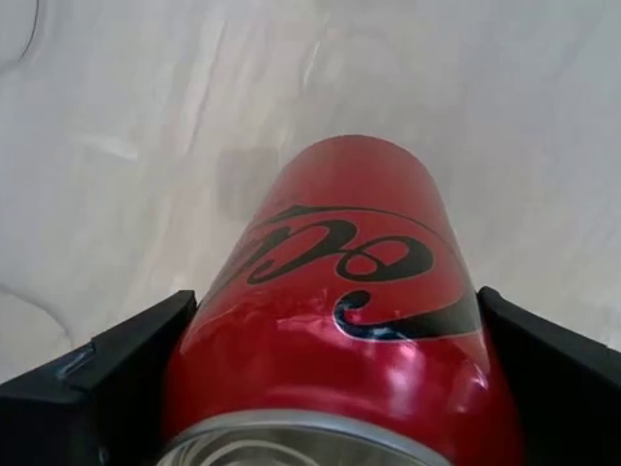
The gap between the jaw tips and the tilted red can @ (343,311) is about 1.8in.
